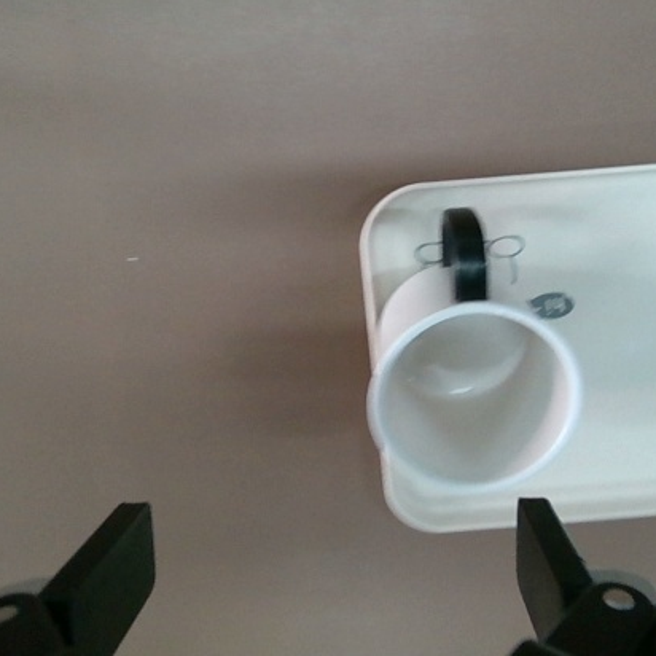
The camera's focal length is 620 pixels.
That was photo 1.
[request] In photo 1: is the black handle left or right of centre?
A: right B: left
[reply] A
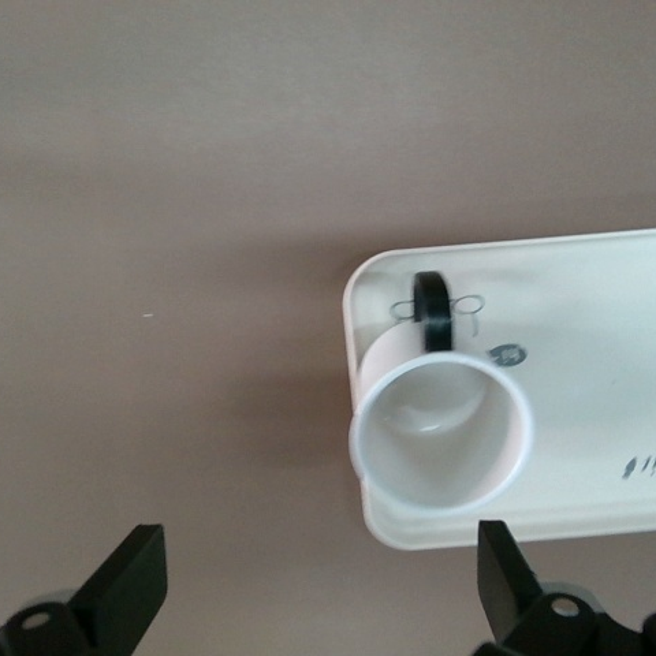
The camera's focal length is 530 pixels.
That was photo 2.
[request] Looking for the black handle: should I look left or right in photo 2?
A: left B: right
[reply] B
